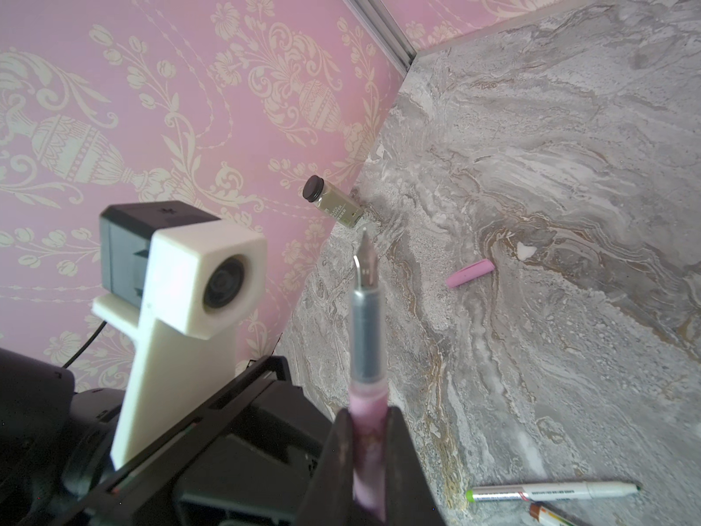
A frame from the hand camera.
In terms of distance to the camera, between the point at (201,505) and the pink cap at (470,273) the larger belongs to the pink cap at (470,273).
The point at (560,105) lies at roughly 33 centimeters from the camera.
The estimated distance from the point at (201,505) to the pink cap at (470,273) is 31 centimeters.
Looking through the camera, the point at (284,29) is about 53 centimeters away.
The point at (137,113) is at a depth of 46 centimeters.
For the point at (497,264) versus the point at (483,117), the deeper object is the point at (483,117).
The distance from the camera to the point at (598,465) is 21 centimeters.
